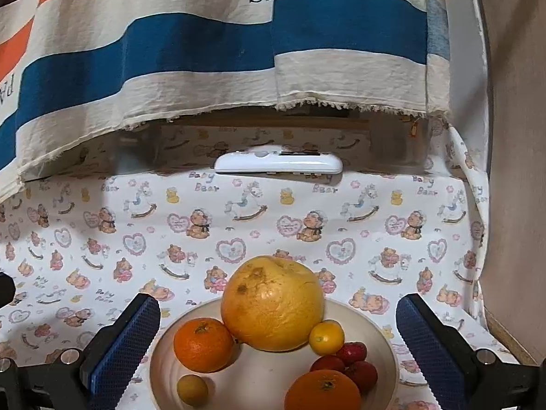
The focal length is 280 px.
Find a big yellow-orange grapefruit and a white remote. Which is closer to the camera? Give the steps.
Big yellow-orange grapefruit: at (273, 302), depth: about 20.7 cm
White remote: at (278, 163), depth: about 29.9 cm
Compare the depths: 20.7 < 29.9
Closer to the camera: big yellow-orange grapefruit
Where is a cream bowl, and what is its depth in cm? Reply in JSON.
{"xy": [386, 368], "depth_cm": 18.8}
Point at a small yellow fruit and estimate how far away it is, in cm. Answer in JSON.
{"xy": [327, 337], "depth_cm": 20.4}
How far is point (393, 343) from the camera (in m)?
0.277
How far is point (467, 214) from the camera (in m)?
0.317
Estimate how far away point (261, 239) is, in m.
0.332
